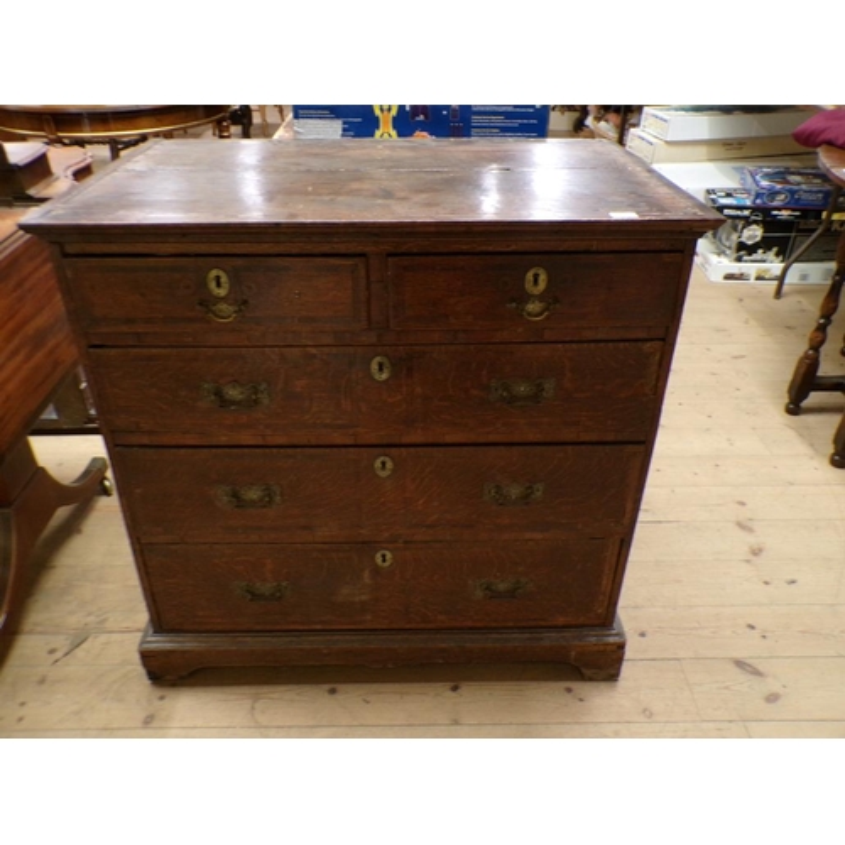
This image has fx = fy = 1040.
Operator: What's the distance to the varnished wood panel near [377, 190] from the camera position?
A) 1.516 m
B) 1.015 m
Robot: A
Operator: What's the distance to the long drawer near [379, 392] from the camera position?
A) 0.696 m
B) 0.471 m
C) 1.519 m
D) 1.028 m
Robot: C
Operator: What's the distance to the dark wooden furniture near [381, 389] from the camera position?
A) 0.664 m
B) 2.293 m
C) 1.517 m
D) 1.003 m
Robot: C
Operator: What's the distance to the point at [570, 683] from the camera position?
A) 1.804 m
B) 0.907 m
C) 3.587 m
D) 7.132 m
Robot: A
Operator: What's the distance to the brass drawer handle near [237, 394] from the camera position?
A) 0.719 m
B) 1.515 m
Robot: B
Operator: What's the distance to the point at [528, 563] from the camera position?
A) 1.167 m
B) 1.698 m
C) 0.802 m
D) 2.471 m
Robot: B
